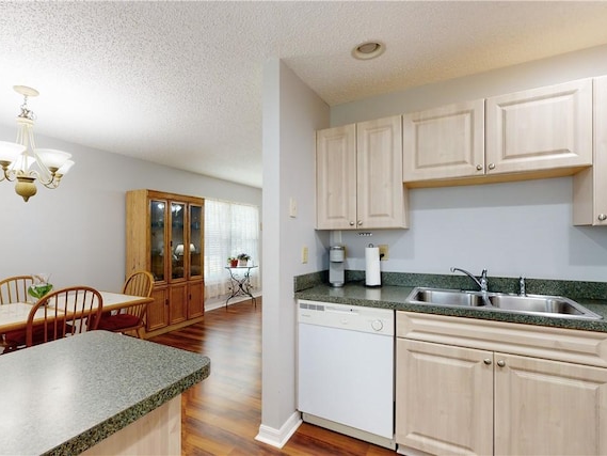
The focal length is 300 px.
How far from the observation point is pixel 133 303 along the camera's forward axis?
2614 millimetres

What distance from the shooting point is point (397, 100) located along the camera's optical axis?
2.33 metres

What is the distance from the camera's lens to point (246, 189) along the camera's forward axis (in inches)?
253

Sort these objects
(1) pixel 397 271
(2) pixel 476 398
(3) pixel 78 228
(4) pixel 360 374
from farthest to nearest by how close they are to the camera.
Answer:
(3) pixel 78 228 → (1) pixel 397 271 → (4) pixel 360 374 → (2) pixel 476 398

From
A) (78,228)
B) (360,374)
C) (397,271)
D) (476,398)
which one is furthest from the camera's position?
(78,228)

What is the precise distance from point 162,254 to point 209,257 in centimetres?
127

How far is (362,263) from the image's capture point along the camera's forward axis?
96.1 inches

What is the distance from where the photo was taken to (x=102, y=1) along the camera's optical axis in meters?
1.43

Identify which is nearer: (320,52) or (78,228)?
(320,52)

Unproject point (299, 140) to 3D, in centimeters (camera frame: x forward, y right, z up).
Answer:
(210, -3, 61)

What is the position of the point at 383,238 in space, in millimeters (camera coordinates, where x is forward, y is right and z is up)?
(2374, 628, -84)

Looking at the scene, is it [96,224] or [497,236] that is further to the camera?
[96,224]

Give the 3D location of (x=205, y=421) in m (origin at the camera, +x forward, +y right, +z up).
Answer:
(2.07, -0.67, -1.32)

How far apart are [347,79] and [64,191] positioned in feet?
11.0

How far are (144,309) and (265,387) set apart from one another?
5.44 ft

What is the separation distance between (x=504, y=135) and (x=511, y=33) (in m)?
0.54

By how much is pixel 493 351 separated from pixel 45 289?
3.14m

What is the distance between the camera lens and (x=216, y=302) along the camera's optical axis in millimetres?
5565

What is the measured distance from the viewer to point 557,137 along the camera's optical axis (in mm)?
1654

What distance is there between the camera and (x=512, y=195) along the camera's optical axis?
200cm

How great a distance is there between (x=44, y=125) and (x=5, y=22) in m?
1.74

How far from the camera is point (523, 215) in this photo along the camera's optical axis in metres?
1.97

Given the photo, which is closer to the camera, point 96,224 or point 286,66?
point 286,66
